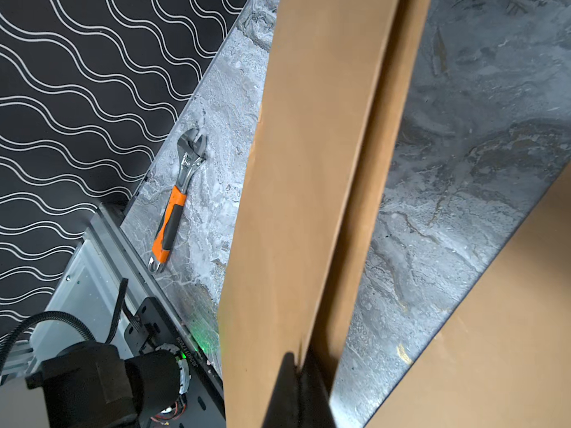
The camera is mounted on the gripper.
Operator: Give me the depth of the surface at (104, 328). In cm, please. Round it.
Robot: 44 centimetres
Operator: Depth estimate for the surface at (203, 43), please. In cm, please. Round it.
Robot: 48 centimetres
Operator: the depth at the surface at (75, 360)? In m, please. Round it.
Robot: 0.25 metres
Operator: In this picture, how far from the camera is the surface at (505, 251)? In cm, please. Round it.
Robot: 22 centimetres
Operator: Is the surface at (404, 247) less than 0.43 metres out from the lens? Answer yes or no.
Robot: yes
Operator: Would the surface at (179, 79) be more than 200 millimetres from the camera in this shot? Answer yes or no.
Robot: yes
